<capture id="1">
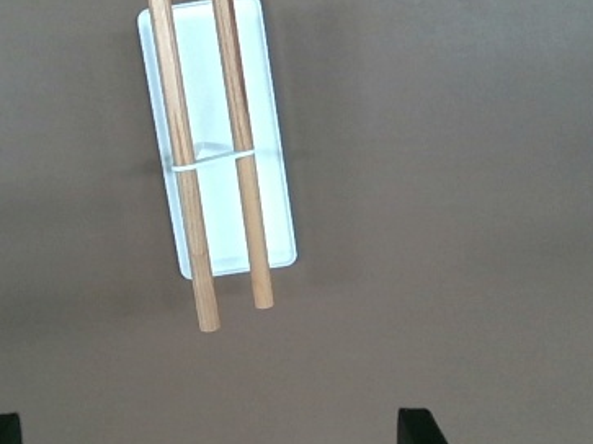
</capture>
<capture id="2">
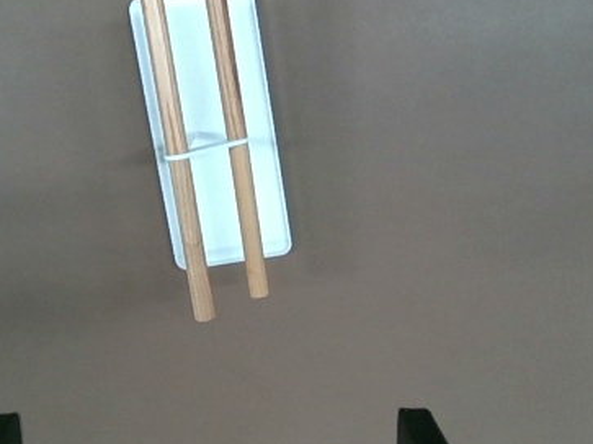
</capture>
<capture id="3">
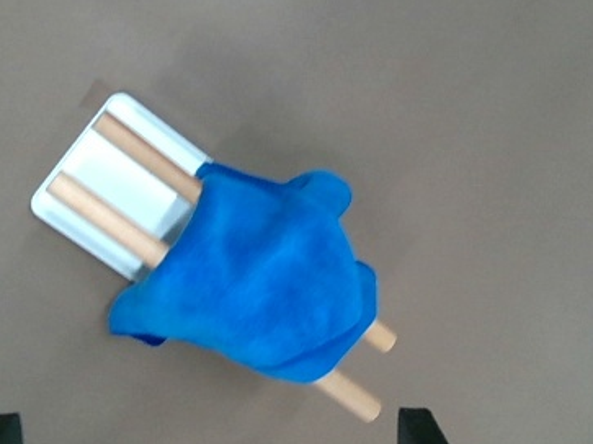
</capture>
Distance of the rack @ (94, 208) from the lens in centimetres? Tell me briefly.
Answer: 32.1 cm or so.
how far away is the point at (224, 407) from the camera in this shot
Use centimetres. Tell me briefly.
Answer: 50.4 cm or so.
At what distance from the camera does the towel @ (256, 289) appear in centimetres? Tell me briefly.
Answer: Somewhere near 35.3 cm.
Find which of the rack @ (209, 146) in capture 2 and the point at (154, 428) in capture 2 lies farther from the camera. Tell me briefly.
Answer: It's the point at (154, 428) in capture 2.
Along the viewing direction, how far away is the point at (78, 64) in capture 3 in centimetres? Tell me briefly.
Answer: The depth is 43.6 cm.
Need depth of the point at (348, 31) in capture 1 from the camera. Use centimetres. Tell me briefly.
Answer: Close to 54.0 cm.
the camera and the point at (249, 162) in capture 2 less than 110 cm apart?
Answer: Yes.
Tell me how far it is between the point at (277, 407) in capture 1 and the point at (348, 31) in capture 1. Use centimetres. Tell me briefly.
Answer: Close to 35.4 cm.
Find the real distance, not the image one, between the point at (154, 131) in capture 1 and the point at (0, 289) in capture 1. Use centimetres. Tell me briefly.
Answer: Around 20.5 cm.
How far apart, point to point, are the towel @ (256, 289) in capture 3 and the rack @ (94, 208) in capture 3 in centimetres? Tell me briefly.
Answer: Roughly 9.9 cm in a straight line.
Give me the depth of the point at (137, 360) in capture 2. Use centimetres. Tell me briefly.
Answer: That's 59.4 cm.
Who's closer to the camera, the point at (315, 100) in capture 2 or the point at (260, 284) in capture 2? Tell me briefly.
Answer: That would be the point at (260, 284) in capture 2.
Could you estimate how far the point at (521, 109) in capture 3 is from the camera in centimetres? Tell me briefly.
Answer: Its depth is about 56.2 cm.
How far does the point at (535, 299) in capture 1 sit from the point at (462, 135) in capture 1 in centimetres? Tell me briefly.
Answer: 17.1 cm or so.
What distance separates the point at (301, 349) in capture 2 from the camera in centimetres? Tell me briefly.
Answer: It's 60.6 cm away.
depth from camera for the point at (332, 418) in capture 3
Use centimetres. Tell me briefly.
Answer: The point at (332, 418) in capture 3 sits about 53.7 cm away.
